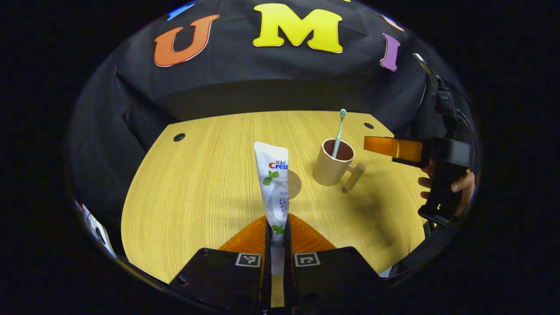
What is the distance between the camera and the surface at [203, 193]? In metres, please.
0.289 m
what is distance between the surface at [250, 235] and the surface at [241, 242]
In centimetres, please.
1.2 cm
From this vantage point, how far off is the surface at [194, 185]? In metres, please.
0.303 m
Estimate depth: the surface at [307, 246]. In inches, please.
3.2 in
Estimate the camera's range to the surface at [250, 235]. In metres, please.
0.095 m
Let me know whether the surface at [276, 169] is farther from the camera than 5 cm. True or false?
true
